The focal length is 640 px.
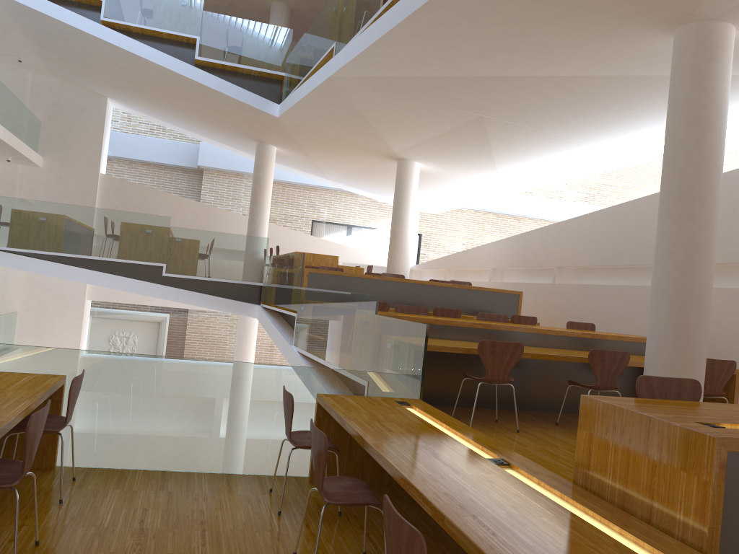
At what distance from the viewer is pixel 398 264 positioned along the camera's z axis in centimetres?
1166

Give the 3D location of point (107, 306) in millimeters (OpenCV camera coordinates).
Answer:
(-5941, 678, 14495)

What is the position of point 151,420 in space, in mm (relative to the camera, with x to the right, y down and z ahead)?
(-1462, 959, 4286)

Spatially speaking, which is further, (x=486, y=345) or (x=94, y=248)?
(x=94, y=248)

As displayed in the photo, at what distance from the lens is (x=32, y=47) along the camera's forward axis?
12128 millimetres

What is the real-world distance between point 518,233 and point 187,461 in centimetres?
825

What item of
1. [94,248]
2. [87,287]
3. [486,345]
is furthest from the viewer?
[87,287]

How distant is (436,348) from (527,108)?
399 centimetres

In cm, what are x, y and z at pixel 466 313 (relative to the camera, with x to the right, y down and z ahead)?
(136, 51, 900)

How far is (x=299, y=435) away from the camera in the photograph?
4.08 meters

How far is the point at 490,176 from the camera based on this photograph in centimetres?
1159

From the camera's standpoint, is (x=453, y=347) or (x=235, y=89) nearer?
(x=453, y=347)

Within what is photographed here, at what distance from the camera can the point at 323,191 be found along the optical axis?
15.8 m

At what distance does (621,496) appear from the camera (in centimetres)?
249

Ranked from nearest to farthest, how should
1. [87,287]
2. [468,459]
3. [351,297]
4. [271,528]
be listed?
[468,459] → [271,528] → [351,297] → [87,287]

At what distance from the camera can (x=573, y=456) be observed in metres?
4.30

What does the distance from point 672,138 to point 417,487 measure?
376 centimetres

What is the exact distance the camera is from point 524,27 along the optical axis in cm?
541

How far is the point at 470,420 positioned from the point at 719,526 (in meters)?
2.80

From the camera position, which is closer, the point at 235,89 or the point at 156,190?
the point at 235,89

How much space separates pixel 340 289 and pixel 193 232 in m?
3.28

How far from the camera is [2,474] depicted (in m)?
2.84

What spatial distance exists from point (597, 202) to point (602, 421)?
7.10 metres
